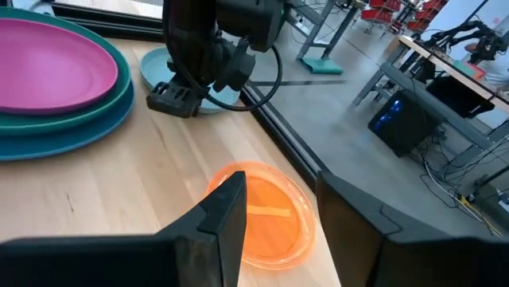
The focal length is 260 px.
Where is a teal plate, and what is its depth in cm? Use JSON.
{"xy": [17, 124], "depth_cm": 25.6}
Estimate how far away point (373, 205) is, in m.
0.074
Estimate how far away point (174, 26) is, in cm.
30.8
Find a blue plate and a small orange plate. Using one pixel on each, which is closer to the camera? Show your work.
Blue plate: at (29, 147), depth ≈ 26.3 cm
Small orange plate: at (280, 228), depth ≈ 34.4 cm
Comparison: 26.3 < 34.4
Closer: blue plate
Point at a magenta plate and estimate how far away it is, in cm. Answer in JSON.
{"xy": [59, 71], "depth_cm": 33.3}
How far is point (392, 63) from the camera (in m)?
3.251
